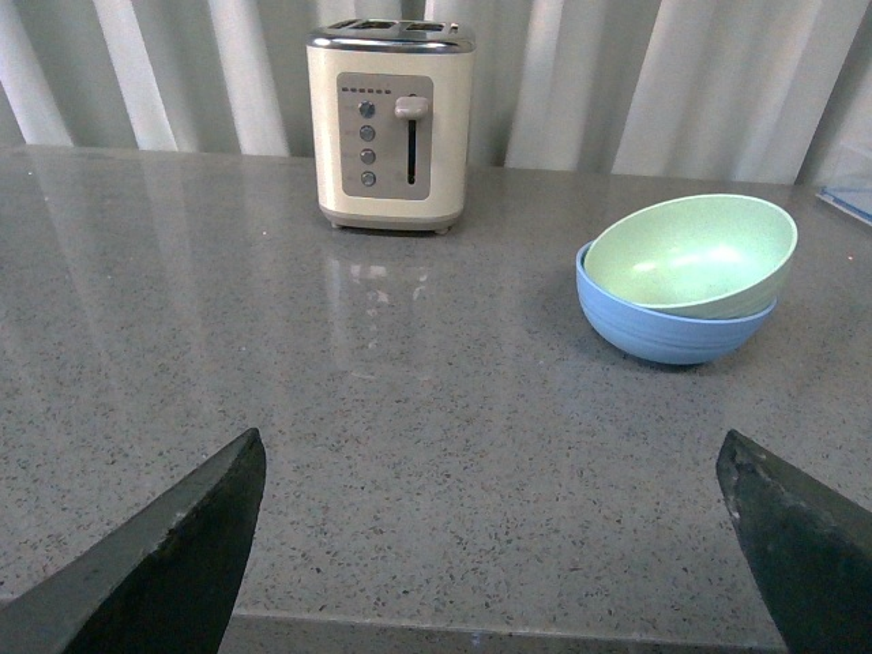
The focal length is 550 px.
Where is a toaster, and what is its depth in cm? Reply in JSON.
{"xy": [394, 121], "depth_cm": 48.7}
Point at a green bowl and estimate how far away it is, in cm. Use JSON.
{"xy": [692, 254], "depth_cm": 42.5}
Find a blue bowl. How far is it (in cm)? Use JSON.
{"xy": [666, 329], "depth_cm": 33.8}
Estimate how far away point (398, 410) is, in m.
0.334
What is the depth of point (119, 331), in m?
0.397
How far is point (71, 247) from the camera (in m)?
0.517
